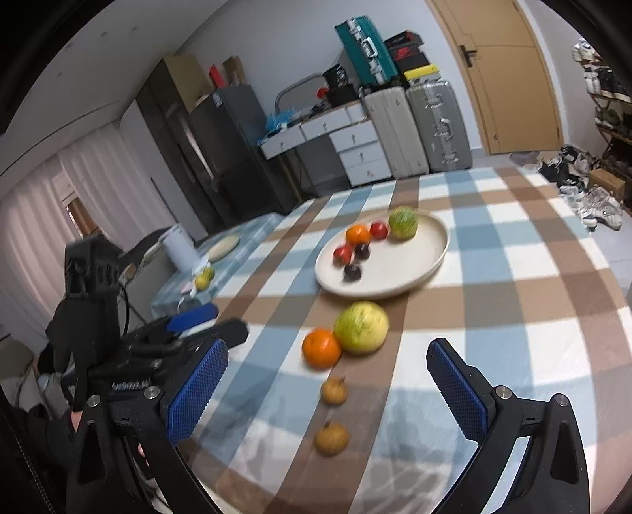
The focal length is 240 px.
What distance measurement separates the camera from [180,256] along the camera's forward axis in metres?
1.05

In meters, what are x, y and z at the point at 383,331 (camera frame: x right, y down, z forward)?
(0.052, 0.054, 0.219)

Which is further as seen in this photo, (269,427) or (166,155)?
(166,155)

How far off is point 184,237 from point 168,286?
0.26 meters

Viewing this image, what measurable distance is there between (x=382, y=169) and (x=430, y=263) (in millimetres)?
1648

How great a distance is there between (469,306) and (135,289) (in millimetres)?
1408

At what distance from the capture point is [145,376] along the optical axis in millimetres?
107

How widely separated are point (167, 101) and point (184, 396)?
3.06 meters

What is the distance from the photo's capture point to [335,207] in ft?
1.99

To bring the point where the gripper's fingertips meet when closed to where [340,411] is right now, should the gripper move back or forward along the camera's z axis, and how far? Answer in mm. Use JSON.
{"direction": "forward", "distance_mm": 66}

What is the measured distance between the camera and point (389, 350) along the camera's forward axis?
0.23m

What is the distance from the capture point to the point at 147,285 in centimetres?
106.2

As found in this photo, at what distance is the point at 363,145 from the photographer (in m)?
1.62

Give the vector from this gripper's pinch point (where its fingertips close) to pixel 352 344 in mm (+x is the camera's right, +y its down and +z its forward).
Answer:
(22, 28, 88)

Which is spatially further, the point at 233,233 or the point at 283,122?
the point at 283,122

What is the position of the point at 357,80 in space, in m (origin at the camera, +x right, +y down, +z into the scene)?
(0.233, -1.488, 1.420)

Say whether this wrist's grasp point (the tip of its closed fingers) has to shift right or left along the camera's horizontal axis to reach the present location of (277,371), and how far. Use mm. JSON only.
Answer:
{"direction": "left", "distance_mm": 59}

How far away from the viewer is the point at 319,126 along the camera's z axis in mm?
1609

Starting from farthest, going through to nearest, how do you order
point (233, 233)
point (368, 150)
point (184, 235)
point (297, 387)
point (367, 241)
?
point (368, 150), point (233, 233), point (184, 235), point (367, 241), point (297, 387)

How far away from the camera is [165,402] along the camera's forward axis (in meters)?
0.06

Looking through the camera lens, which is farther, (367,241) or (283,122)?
(283,122)

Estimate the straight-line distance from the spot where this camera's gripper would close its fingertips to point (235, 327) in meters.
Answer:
0.07

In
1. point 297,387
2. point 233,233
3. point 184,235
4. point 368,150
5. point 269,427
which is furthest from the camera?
point 368,150

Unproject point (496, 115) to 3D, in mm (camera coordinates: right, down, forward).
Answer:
(1467, -1374, 1371)

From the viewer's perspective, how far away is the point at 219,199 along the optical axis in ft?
8.15

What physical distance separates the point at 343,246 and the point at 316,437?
0.28m

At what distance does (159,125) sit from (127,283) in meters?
2.24
